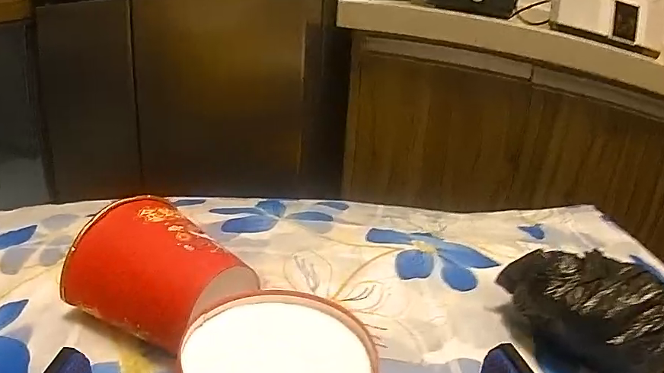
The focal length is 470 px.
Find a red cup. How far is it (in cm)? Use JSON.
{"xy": [142, 270], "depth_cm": 20.6}
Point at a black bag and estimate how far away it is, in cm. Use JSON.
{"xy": [608, 311], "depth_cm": 19.1}
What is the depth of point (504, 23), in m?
0.63
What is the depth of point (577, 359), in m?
0.21
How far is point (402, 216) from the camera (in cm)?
40.4
